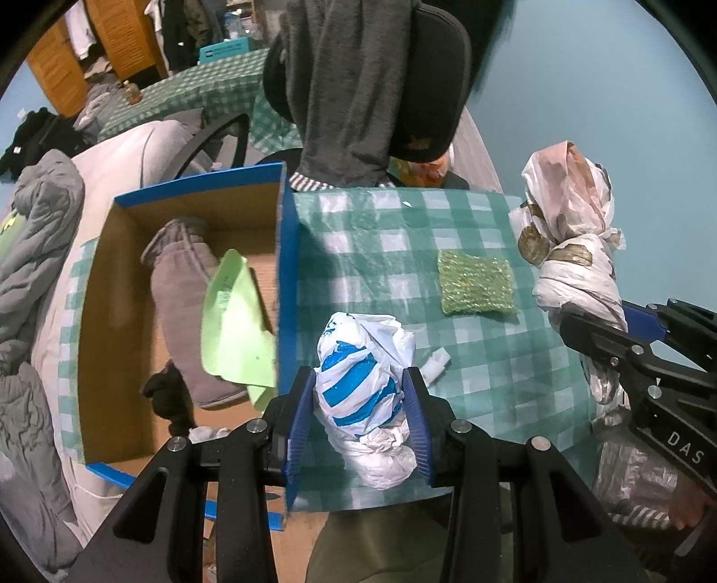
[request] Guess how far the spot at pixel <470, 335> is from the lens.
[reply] Depth: 307 millimeters.
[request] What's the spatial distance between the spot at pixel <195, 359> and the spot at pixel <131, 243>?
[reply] It's about 181 millimeters.
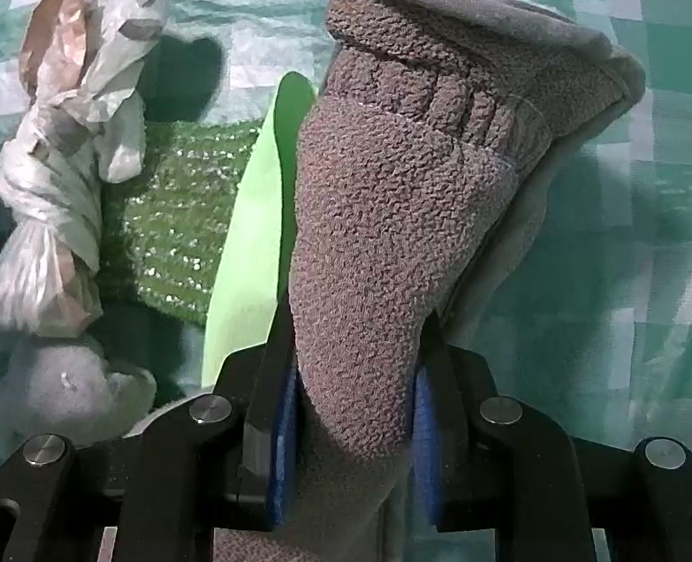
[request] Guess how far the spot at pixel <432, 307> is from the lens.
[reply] Depth: 104 millimeters.
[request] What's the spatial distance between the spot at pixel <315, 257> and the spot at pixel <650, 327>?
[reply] It's about 143 millimeters.
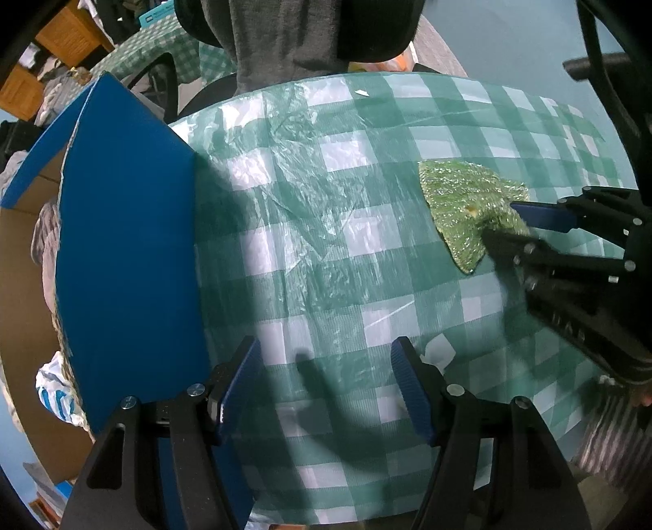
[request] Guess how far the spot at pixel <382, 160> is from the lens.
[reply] Depth: 159 millimeters.
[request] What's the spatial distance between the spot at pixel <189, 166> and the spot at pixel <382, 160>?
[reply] It's about 143 millimeters.
